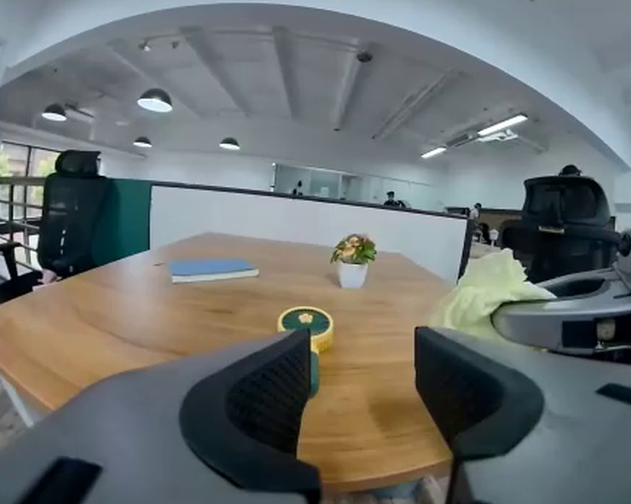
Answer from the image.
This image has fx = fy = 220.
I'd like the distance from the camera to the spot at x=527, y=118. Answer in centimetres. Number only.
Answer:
247.3
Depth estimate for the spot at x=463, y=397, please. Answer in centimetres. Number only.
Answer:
5.8
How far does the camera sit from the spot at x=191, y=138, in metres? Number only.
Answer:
5.251
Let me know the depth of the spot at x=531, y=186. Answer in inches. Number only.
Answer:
22.8
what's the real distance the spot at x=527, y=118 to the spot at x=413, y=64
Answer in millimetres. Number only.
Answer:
2517
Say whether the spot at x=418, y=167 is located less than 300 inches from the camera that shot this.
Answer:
yes
